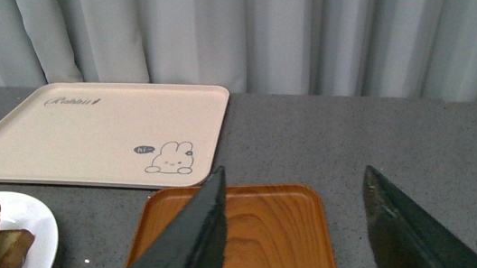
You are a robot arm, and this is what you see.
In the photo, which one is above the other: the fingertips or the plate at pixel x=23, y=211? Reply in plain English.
The fingertips appear above the plate at pixel x=23, y=211 in the photo.

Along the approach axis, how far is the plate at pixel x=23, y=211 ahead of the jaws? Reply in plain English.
The approach-axis offset between the TCP and the plate at pixel x=23, y=211 is 0.212 meters.

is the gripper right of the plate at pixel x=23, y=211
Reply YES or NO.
YES

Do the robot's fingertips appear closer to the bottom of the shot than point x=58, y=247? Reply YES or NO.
NO.

